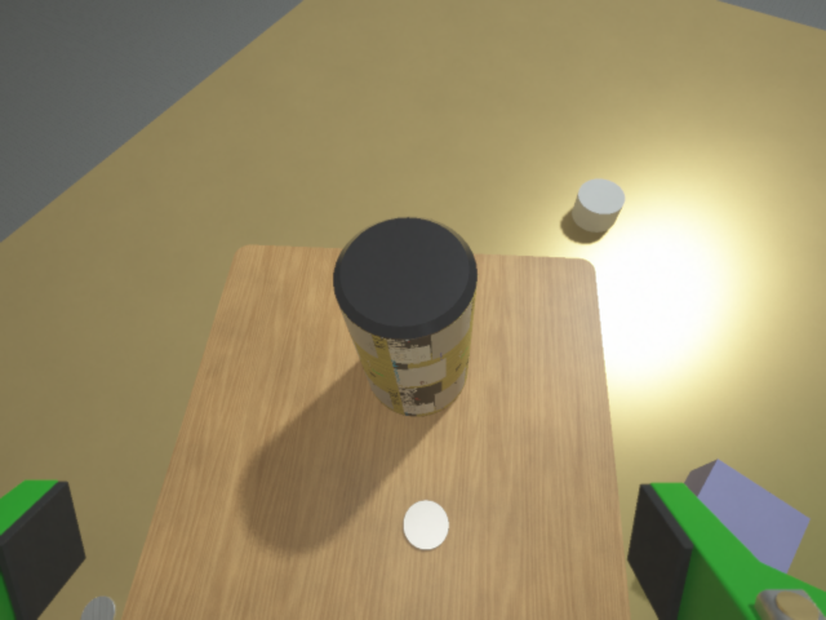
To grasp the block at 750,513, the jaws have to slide right.
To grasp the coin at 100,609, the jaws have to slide left.
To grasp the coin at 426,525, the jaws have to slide right.
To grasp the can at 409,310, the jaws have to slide right.
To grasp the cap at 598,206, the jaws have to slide right.
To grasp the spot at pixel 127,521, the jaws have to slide left.
